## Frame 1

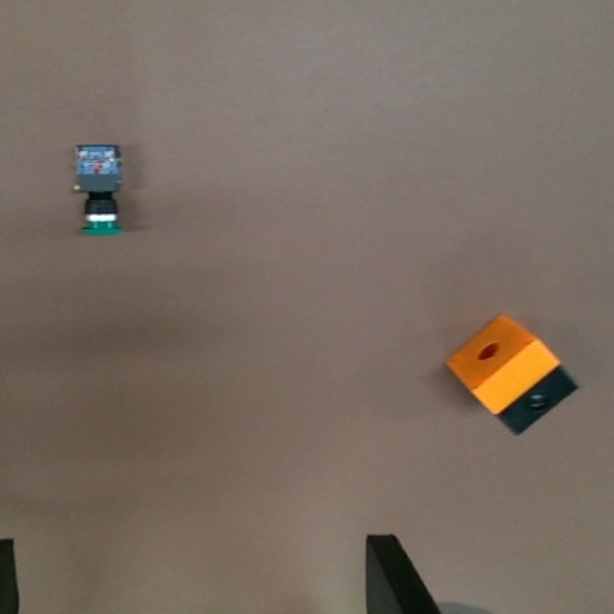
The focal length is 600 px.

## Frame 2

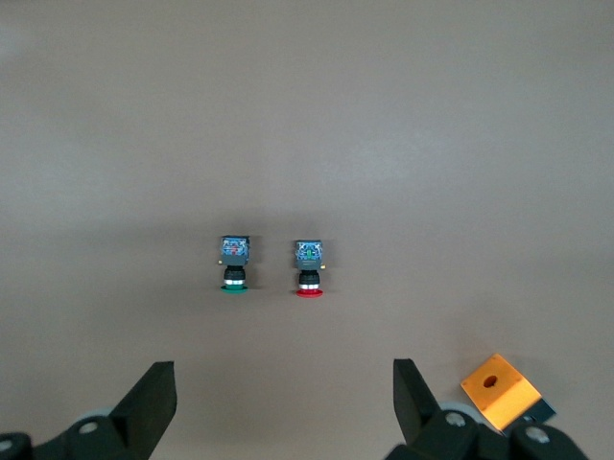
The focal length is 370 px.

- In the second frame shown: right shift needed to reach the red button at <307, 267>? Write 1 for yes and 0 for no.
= 1
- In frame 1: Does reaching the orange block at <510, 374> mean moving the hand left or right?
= right
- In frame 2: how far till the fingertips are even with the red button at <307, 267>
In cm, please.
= 34.0
